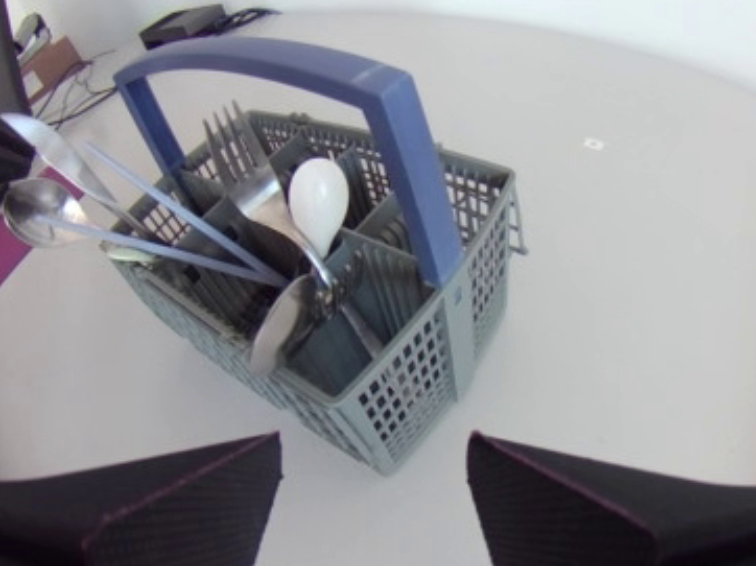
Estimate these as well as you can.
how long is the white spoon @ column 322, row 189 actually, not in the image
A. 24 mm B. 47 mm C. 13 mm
B
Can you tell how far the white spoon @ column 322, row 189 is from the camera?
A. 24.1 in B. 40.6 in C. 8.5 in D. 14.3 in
C
